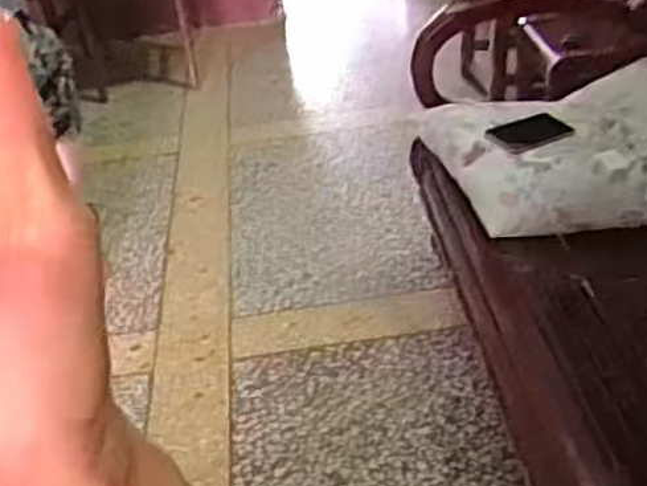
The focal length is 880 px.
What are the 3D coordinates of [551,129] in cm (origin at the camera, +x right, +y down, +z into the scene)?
(41.2, -20.6, 158.7)

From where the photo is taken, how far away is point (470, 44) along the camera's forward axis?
2.887 metres

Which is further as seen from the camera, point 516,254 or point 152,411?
point 152,411

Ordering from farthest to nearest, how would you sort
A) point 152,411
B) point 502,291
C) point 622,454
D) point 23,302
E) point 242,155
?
point 242,155 → point 152,411 → point 502,291 → point 622,454 → point 23,302

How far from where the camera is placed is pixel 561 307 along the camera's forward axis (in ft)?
4.365

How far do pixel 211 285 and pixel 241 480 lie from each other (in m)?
0.627

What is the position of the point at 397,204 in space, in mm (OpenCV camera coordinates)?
(189, -98, 2241)

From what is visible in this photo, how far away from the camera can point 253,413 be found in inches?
63.05

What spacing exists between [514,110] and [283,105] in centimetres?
131.3

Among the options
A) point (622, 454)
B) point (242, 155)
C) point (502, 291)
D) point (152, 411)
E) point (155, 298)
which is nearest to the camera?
point (622, 454)

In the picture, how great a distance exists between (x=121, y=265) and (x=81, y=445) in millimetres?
1950

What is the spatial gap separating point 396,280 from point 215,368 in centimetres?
46.2

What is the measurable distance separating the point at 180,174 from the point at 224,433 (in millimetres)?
1098

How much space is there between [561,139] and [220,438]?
2.673 ft

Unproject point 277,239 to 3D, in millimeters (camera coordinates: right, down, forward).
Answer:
(-114, -10, 2164)

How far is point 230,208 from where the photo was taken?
7.622ft

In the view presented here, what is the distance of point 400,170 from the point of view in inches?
94.53

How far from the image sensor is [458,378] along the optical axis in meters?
1.647

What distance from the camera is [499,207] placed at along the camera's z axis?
1458 millimetres

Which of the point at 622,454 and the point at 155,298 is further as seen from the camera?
the point at 155,298

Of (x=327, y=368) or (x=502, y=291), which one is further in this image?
(x=327, y=368)

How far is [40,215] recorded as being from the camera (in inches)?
8.16

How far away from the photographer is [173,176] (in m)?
2.484
